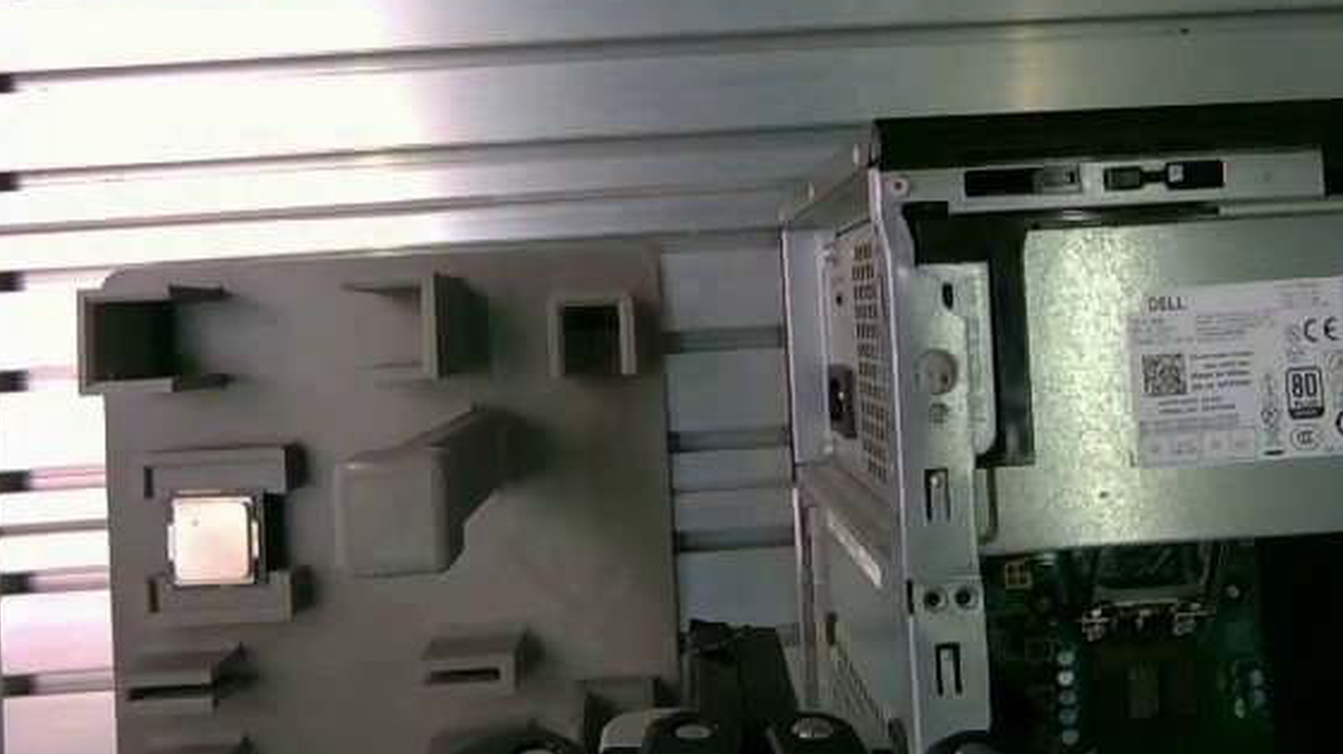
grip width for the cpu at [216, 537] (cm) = 3.4
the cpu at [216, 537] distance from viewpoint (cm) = 35.3
